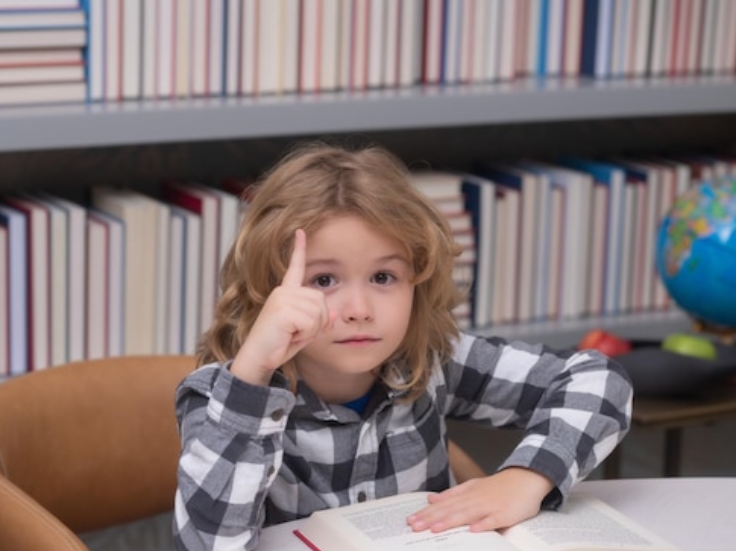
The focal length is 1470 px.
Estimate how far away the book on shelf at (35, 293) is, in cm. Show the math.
Edges: (25, 199), (49, 365)
Real size ≈ 24.8 cm
Size in pixels = √((49 − 25)² + (365 − 199)²) = 168 px
Depth = focal length × real size / size in pixels = 1470 × 24.8 / 168 = 217.0 cm
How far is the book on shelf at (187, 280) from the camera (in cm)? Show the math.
Edges: (185, 210), (186, 354)
Real size ≈ 22.4 cm
Size in pixels = √((186 − 185)² + (354 − 210)²) = 144 px
Depth = focal length × real size / size in pixels = 1470 × 22.4 / 144 = 228.7 cm
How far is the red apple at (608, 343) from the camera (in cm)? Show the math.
Edges: (582, 337), (631, 349)
Real size ≈ 8.0 cm
Size in pixels = √((631 − 582)² + (349 − 337)²) = 50 px
Depth = focal length × real size / size in pixels = 1470 × 8.0 / 50 = 235.2 cm
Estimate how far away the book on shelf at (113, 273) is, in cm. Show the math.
Edges: (103, 212), (122, 354)
Real size ≈ 21.6 cm
Size in pixels = √((122 − 103)² + (354 − 212)²) = 143 px
Depth = focal length × real size / size in pixels = 1470 × 21.6 / 143 = 222.0 cm
